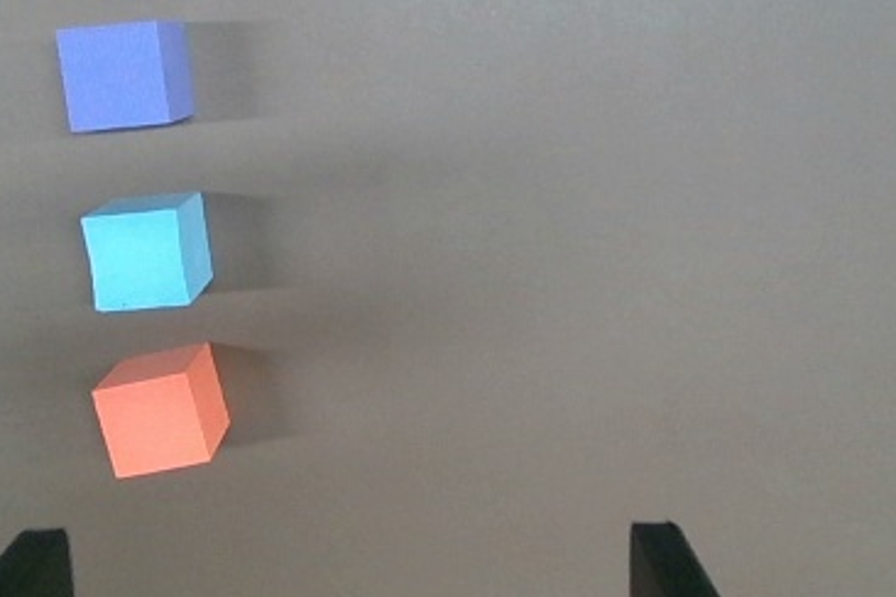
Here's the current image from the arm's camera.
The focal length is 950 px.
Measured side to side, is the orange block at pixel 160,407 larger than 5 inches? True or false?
False.
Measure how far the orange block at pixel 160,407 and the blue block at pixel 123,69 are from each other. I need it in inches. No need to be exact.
8
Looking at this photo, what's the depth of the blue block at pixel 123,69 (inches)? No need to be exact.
22
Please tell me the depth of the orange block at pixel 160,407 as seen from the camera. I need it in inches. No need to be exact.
23
